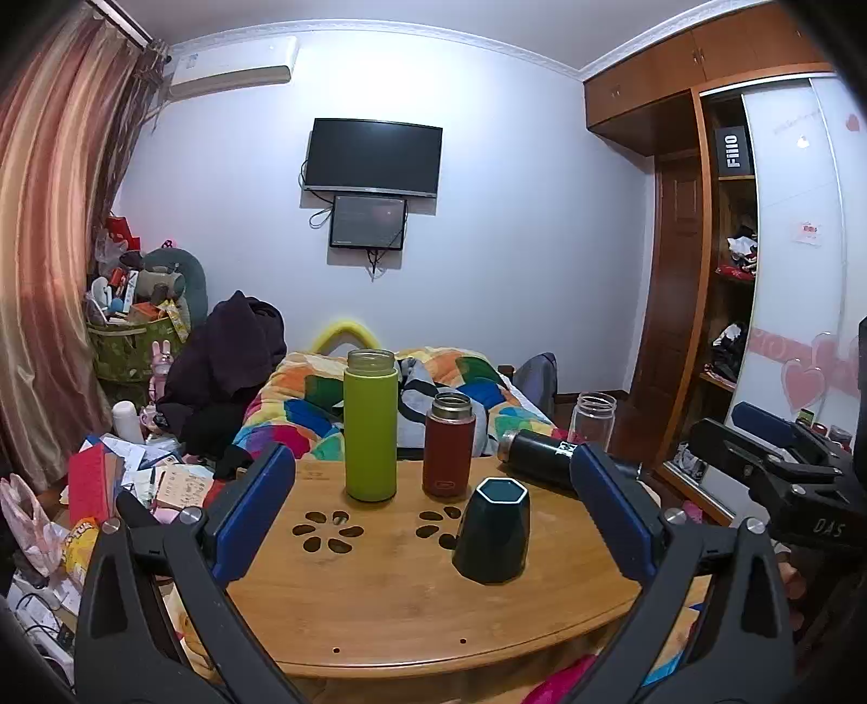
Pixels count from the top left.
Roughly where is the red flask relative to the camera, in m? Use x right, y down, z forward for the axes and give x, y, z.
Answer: (0.016, 0.110, 0.380)
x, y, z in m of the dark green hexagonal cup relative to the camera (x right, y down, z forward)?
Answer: (0.049, 0.155, 0.249)
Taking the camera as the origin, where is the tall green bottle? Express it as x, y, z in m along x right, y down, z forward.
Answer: (-0.071, 0.083, 0.356)
